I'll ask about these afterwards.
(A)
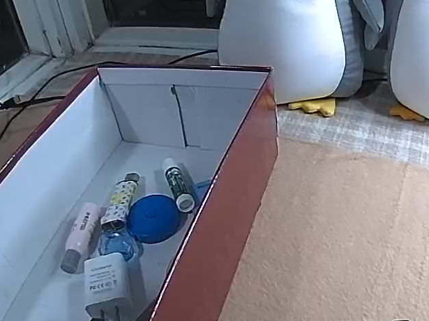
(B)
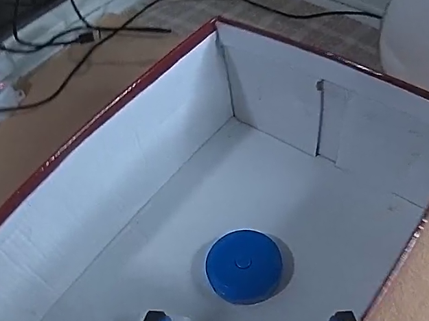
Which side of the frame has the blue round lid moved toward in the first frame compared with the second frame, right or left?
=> left
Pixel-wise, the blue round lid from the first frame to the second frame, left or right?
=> right
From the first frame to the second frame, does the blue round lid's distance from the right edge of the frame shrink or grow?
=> shrink
